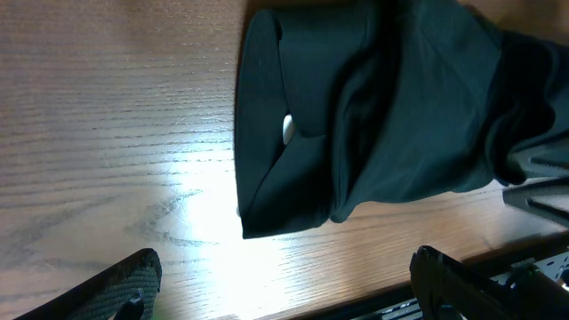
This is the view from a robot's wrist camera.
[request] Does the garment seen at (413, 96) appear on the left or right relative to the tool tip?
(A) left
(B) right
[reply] B
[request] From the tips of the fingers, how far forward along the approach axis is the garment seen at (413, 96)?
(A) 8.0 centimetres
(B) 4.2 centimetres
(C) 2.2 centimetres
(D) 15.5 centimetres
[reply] D
